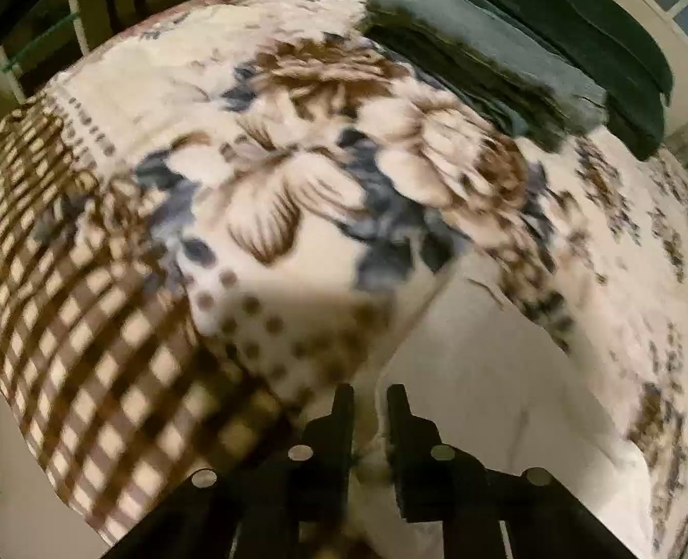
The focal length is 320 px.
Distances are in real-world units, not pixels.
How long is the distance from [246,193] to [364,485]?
0.621 feet

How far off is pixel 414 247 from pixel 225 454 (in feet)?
0.558

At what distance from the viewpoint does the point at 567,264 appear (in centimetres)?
24.1

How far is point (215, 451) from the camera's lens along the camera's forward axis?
5.35 inches

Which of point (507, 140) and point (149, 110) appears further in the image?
point (507, 140)

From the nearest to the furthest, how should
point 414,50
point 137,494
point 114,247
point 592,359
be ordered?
1. point 137,494
2. point 114,247
3. point 592,359
4. point 414,50

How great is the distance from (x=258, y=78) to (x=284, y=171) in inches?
4.70

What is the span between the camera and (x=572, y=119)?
23.5cm

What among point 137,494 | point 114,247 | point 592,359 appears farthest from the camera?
point 592,359

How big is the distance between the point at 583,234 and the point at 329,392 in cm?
30.9

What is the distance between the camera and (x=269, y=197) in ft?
0.634

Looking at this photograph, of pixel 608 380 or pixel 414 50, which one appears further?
pixel 414 50

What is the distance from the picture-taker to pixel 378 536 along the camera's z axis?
135 millimetres

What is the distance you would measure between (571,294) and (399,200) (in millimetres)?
180

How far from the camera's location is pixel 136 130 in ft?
0.630

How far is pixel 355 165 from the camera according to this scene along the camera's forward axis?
0.718ft

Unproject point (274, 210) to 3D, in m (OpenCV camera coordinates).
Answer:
(-0.043, -0.044, 0.191)

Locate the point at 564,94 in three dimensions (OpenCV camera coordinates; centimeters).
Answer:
(21.7, -19.8, 21.9)

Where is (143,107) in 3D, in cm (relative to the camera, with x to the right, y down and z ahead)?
(-17.6, -15.4, 20.1)

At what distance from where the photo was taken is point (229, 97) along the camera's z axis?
220mm

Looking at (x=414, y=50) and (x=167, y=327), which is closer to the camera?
(x=167, y=327)

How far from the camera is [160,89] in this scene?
211mm

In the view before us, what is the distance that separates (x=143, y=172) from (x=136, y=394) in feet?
0.491
